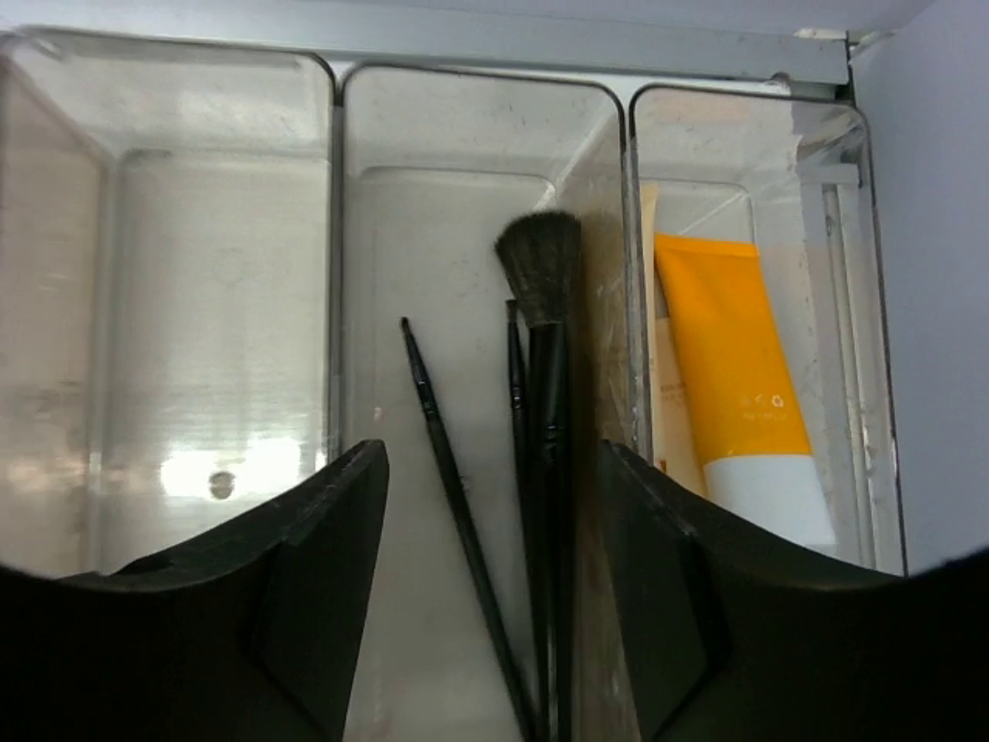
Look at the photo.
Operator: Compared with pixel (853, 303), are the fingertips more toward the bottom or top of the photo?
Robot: bottom
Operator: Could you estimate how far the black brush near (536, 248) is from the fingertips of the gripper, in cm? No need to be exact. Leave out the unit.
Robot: 9
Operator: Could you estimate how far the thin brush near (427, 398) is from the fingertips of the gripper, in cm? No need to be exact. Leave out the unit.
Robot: 6
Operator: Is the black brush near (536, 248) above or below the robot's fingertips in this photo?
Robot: above
